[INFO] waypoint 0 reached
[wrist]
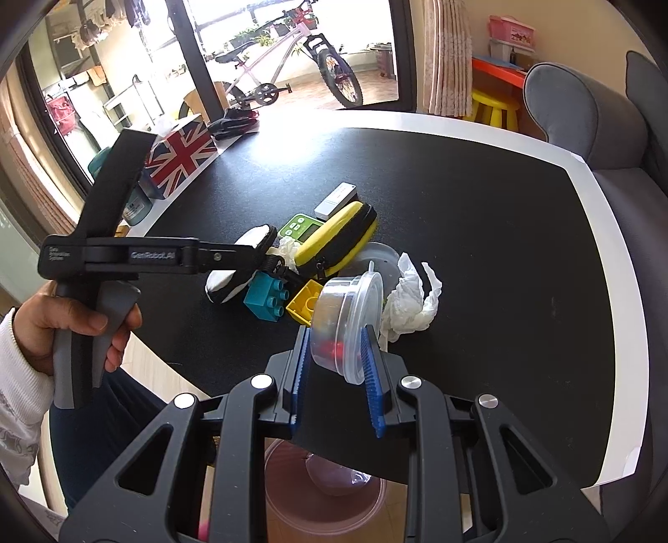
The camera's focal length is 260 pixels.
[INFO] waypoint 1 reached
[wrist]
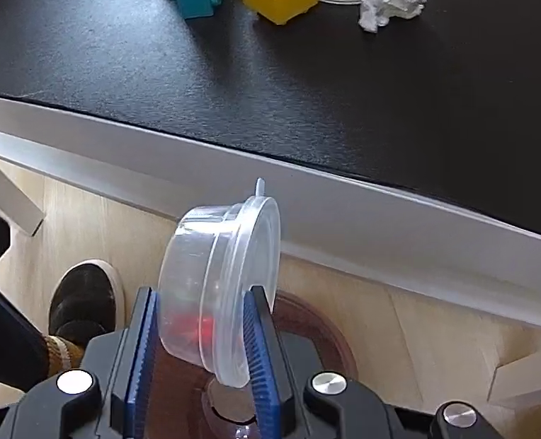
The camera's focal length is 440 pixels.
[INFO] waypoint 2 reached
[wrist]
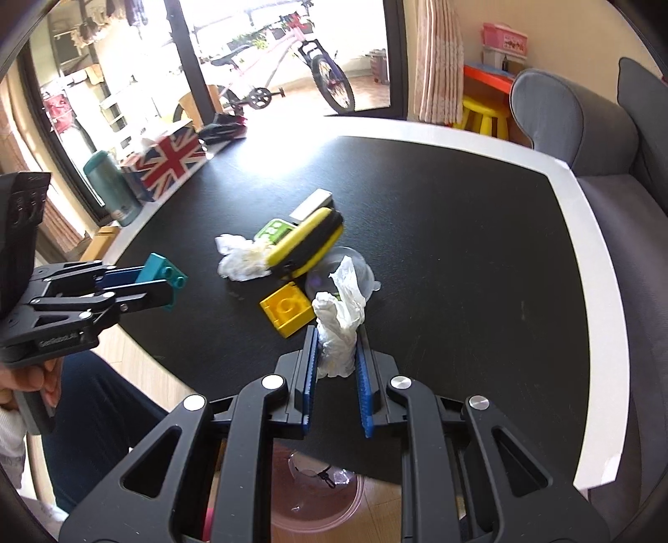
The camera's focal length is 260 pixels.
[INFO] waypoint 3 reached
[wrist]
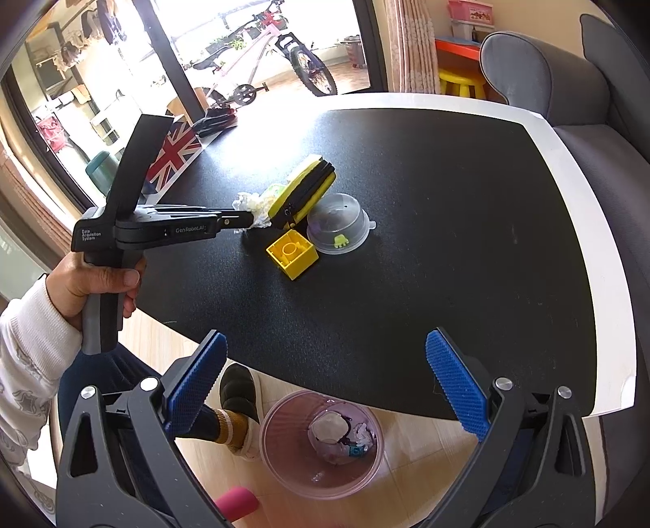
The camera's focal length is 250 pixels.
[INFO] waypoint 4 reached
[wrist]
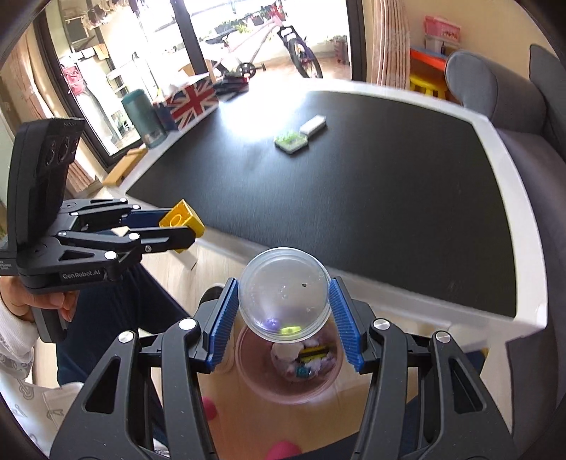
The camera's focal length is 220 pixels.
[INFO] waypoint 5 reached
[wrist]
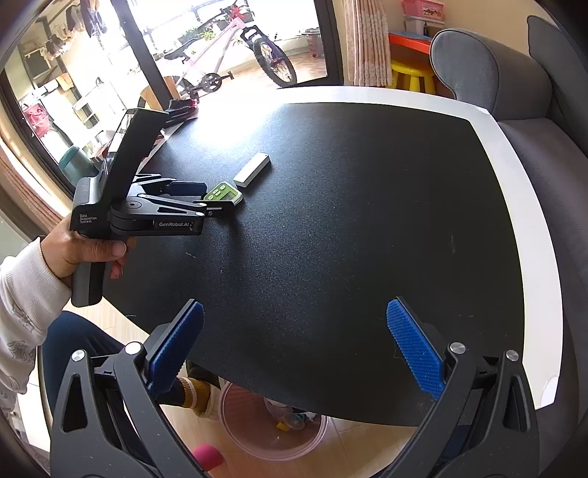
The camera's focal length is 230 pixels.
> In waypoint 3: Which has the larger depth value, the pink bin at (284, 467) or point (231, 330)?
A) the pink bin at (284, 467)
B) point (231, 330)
A) the pink bin at (284, 467)
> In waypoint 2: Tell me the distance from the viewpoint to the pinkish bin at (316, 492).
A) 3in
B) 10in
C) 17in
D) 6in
C) 17in
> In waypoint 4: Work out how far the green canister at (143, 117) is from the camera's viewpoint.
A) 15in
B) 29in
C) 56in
A) 15in
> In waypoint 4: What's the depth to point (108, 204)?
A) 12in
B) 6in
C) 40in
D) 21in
B) 6in
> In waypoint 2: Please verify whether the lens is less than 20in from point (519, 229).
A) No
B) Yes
B) Yes
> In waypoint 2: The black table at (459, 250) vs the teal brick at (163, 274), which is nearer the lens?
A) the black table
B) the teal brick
B) the teal brick
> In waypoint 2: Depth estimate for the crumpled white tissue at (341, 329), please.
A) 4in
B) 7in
A) 4in
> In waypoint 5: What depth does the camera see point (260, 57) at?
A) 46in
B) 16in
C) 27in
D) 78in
A) 46in
